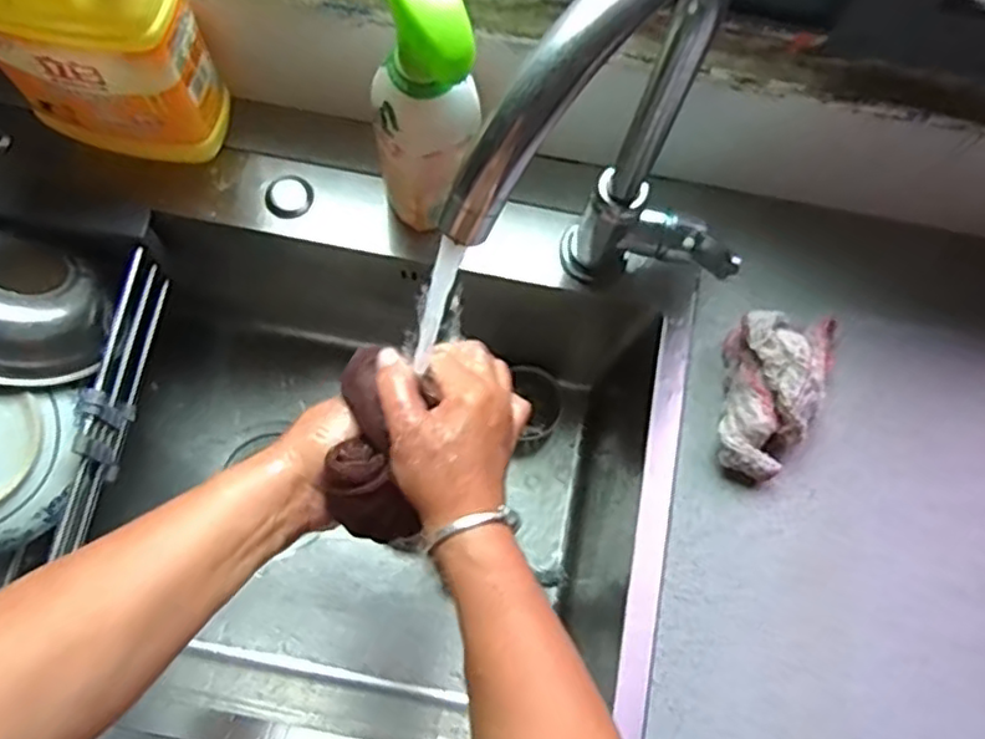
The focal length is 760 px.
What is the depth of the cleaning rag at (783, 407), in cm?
56.4
